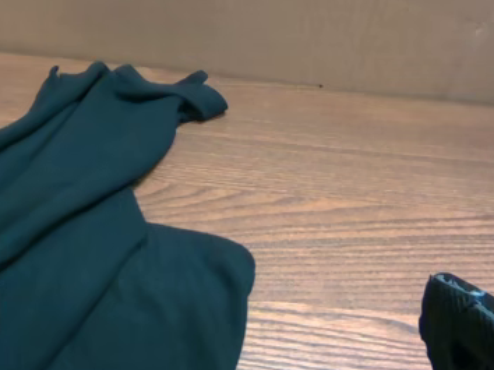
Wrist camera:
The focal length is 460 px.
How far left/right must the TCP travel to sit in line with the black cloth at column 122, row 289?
It's 5.5 centimeters left.

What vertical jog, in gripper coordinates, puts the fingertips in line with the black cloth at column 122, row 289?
Move 14.8 centimeters down.

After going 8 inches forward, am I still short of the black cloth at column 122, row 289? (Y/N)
N.

